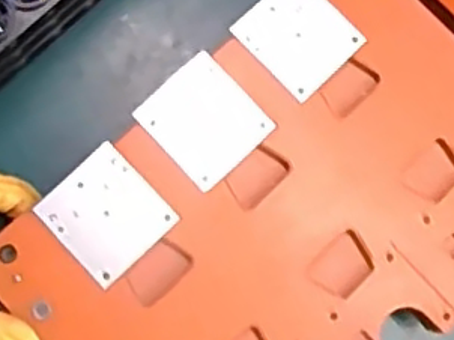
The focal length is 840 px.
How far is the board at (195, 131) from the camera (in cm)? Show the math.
Endpoints: (167, 80), (242, 162)
Actual span ≈ 5.0 cm
Apparent span = √((242 − 167)² + (162 − 80)²) = 111 px
Distance from the camera = focal length × actual span ÷ apparent span = 840 × 5.0 ÷ 111 = 37.8 cm
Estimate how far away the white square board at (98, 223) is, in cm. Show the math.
Endpoints: (68, 175), (143, 256)
Actual span ≈ 4.8 cm
Apparent span = √((143 − 68)² + (256 − 175)²) = 110 px
Distance from the camera = focal length × actual span ÷ apparent span = 840 × 4.8 ÷ 110 = 36.7 cm
